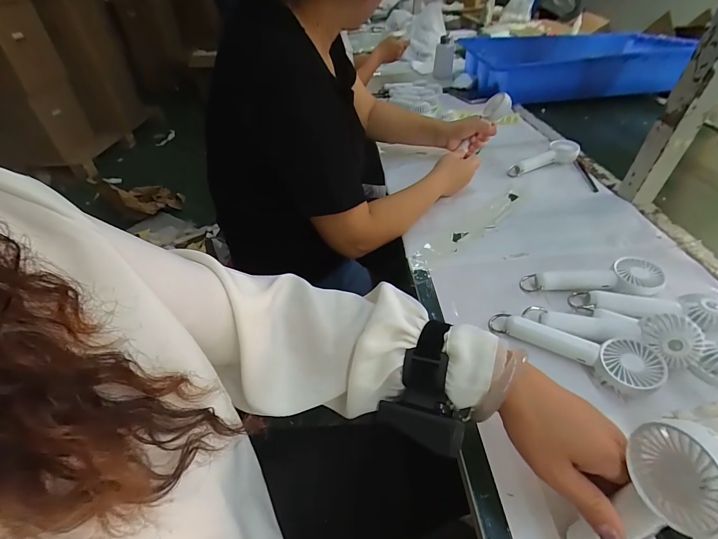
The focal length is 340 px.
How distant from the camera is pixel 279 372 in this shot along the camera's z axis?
0.986 feet

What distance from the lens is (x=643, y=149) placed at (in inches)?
22.04

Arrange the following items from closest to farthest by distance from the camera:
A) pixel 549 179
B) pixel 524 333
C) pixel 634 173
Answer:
pixel 524 333 < pixel 634 173 < pixel 549 179

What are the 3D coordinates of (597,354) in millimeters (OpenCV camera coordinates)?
(251, 89, 359)

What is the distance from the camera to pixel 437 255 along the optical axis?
1.710 feet

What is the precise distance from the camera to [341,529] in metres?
0.447

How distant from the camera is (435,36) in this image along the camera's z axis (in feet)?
4.625

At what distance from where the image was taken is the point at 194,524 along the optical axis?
19.2 cm

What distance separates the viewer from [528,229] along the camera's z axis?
549 millimetres

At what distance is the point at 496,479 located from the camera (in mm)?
300

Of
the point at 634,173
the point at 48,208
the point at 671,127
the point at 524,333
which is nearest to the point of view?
the point at 48,208

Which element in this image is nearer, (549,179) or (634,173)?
(634,173)

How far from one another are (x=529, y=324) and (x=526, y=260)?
0.149m

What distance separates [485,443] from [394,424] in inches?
3.35

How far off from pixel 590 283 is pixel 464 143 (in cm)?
40.4

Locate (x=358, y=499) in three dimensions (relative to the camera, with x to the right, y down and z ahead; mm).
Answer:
(-1, 313, 465)

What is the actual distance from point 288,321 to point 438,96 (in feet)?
3.164

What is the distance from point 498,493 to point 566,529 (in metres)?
0.052

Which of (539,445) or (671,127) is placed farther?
(671,127)

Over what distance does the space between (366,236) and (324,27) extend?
0.292m

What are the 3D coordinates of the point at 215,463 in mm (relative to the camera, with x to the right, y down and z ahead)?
(-88, 119, 210)

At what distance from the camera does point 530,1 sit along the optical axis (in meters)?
2.023

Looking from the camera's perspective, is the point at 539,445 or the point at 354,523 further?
the point at 354,523
